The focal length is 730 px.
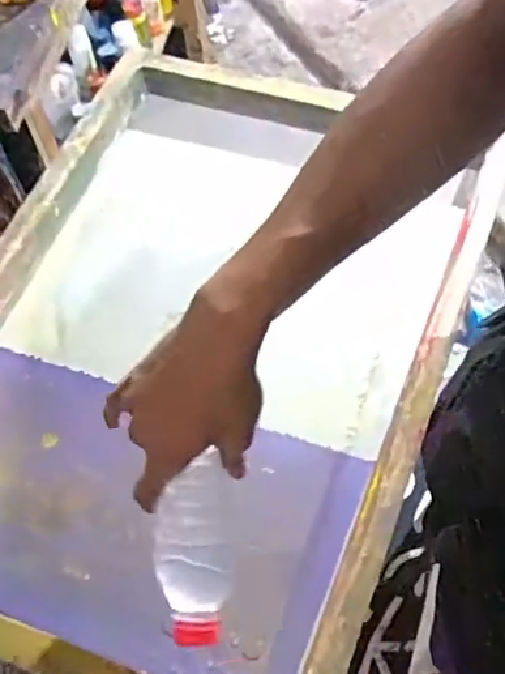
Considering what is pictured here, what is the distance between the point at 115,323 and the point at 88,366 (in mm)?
53

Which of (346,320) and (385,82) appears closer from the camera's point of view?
(385,82)

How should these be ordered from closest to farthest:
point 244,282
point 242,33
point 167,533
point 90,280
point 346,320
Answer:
point 244,282 < point 167,533 < point 346,320 < point 90,280 < point 242,33

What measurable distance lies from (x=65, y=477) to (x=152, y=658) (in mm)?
186

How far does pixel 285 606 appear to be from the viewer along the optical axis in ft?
1.886

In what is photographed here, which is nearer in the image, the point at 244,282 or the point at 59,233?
the point at 244,282

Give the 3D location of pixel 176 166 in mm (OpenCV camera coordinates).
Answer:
(-85, -187, 850)

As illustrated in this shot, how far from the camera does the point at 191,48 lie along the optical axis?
177.1cm

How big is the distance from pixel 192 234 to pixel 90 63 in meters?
0.873

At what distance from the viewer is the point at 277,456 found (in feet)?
2.107

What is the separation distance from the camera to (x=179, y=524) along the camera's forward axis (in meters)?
0.615

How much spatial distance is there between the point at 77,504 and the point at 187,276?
0.268 meters

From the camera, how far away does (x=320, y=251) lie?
42.3 cm

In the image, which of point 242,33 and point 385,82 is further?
point 242,33

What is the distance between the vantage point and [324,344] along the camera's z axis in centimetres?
68.3

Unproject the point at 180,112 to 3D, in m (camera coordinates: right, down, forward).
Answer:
(-0.082, -0.254, 0.882)

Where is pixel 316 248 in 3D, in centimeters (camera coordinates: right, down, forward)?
(3.7, -4.8, 42.0)

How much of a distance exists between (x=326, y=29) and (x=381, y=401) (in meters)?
1.933

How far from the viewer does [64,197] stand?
0.807m

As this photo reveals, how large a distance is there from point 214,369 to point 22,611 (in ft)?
1.020

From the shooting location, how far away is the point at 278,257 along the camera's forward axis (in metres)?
0.411

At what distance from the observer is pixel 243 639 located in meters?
0.562

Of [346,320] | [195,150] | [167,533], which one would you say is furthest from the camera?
[195,150]
